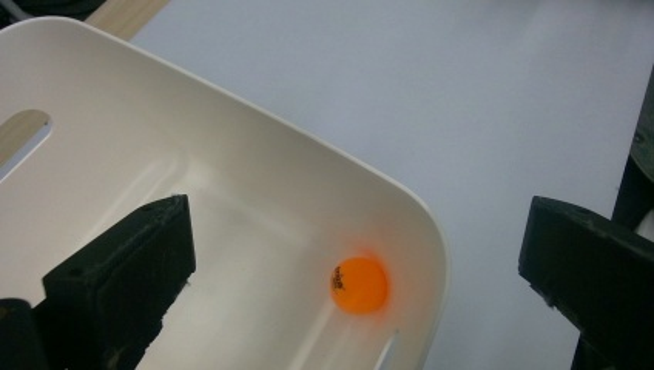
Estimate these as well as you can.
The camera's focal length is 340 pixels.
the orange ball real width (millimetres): 43
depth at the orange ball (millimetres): 259
